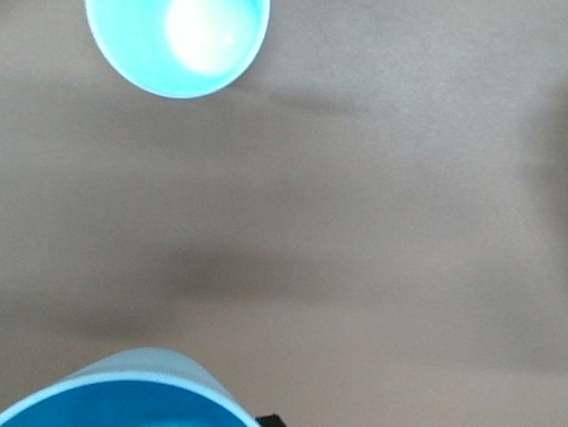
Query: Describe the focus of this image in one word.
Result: Blurry
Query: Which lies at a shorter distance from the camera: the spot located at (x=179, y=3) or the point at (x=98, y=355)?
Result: the spot located at (x=179, y=3)
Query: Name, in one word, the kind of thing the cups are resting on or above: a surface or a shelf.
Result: Surface
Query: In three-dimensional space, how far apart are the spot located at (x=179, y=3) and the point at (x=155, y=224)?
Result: 13.0 cm
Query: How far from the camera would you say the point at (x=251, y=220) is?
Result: 32.7 cm
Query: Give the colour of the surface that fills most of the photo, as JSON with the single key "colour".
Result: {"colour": "greyish brown"}
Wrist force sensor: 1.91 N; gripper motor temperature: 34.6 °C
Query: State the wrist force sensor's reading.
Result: It reads 1.91 N.
